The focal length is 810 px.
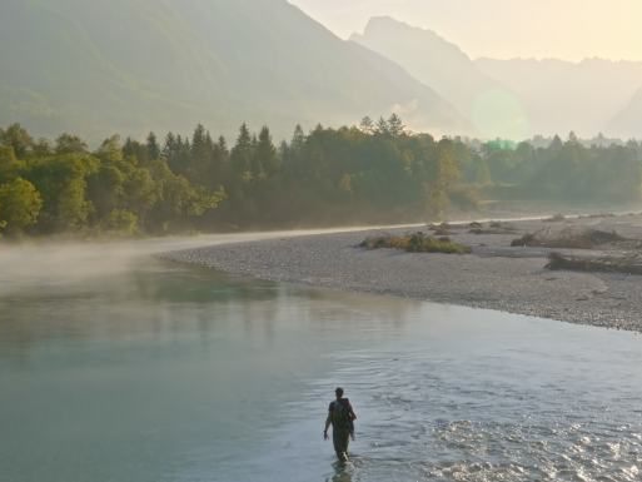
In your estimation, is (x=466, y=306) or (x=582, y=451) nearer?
(x=582, y=451)

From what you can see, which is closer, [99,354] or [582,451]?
[582,451]

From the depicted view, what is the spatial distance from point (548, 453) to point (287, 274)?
46.1 metres

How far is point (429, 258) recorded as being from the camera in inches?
2797

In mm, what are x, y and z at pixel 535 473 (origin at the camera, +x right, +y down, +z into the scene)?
(5232, 5696, 19924)

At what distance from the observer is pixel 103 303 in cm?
5044

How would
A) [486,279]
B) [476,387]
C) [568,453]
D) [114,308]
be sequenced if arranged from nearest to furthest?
1. [568,453]
2. [476,387]
3. [114,308]
4. [486,279]

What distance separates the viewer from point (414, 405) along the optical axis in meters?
26.0

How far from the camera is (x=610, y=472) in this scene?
65.2 feet

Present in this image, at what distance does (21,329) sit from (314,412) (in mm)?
20968

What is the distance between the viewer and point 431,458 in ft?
69.2

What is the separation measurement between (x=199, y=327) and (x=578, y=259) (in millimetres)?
34209

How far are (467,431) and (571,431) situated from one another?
114 inches

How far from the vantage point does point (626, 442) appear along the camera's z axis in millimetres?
22027

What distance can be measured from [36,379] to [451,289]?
3061 centimetres

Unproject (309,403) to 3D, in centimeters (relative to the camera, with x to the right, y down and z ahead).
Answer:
(-37, 533, 2648)

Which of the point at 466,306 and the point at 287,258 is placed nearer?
the point at 466,306

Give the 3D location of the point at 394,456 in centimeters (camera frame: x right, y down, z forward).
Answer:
(195, 570, 2147)

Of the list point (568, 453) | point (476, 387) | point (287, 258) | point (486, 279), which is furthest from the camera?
point (287, 258)

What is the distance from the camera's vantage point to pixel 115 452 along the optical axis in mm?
21786

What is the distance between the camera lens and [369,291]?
5509 centimetres

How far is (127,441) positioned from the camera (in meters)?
22.7

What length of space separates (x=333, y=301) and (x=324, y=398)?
23.7m
